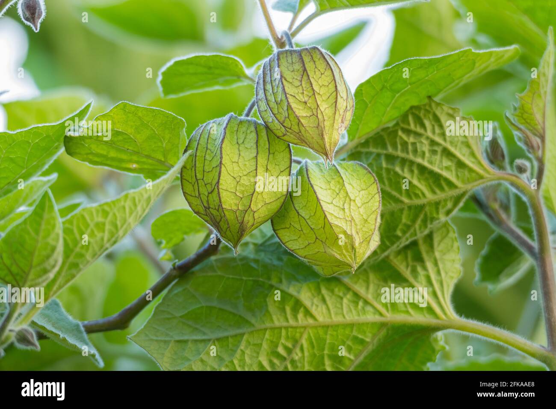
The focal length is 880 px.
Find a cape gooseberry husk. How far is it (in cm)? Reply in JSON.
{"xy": [235, 175], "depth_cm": 23.9}
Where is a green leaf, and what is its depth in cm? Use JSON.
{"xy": [305, 312], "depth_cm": 28.3}
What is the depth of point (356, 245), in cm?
24.8
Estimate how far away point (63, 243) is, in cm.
24.8
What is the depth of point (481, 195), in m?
0.319
